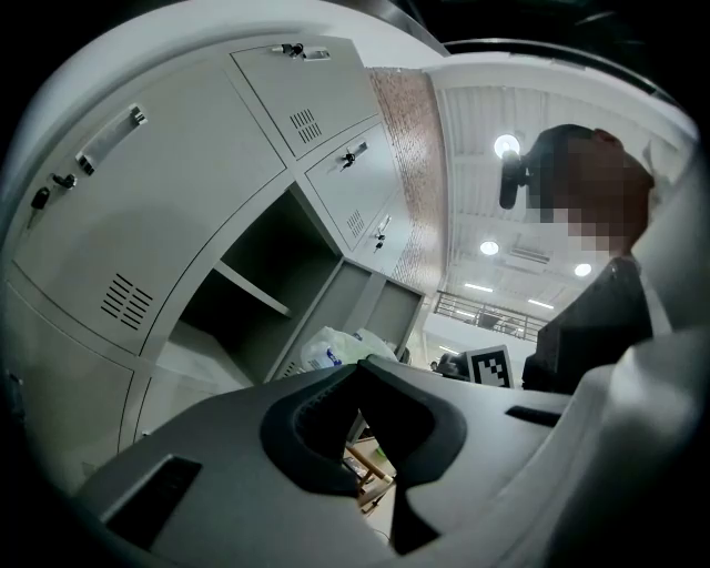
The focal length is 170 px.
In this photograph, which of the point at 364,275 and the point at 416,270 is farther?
the point at 416,270

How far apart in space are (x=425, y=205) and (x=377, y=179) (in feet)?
6.913

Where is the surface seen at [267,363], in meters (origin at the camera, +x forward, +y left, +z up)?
(0.382, 0.231, -0.208)

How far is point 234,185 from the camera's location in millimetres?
216

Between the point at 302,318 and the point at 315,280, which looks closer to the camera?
the point at 302,318

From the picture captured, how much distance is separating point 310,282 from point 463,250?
5694mm

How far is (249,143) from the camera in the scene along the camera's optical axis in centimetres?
20.6

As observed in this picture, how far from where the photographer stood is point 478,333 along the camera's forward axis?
386.3 centimetres

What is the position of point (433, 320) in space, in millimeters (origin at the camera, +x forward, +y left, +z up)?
(4392, -2132, -1020)

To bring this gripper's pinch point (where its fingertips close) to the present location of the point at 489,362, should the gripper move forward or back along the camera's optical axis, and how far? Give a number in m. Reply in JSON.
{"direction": "forward", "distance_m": 0.050}

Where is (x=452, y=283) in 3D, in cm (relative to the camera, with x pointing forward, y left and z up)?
(550.4, -338.9, 0.8)

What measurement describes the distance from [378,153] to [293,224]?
0.384 m

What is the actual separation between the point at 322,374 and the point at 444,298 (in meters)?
5.533

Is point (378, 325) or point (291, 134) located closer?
point (291, 134)

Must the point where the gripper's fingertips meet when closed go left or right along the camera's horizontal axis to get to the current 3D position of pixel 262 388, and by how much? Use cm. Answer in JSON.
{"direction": "left", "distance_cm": 5.2}

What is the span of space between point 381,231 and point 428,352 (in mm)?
5546

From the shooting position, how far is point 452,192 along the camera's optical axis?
11.273 ft

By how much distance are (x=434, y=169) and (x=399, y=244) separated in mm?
2540

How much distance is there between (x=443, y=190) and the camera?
305.8 cm

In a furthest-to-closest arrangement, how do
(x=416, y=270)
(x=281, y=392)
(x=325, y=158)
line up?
(x=416, y=270) > (x=325, y=158) > (x=281, y=392)

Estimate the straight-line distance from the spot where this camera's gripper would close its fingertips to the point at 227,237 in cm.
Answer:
28.6

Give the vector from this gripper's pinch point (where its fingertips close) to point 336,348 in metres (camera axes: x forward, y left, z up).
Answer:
(0.100, 0.034, -0.032)

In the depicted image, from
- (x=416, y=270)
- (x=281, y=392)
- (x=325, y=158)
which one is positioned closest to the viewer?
(x=281, y=392)

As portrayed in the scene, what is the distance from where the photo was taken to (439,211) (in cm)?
307.1

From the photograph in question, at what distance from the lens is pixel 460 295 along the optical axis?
4860mm

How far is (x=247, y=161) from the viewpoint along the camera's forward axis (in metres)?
0.217

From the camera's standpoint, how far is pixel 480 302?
14.678 feet
